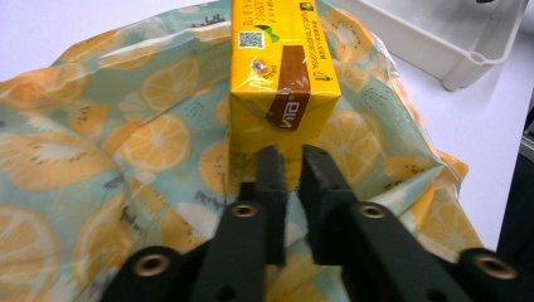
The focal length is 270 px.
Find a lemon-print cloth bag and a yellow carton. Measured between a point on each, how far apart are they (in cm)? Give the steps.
Lemon-print cloth bag: pixel (113, 144), depth ≈ 18.5 cm
Yellow carton: pixel (284, 87), depth ≈ 9.6 cm
Offset in the image plane ≈ 11.1 cm
Depth offset = 18.5 - 9.6 = 8.9 cm
Straight-line distance = √(offset in the image plane² + depth offset²) = √(11.1² + 8.9²) = 14.2 cm
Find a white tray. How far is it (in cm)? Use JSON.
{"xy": [460, 53], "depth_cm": 24.5}
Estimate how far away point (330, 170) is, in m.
0.087
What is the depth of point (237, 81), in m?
0.095
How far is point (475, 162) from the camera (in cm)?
22.9
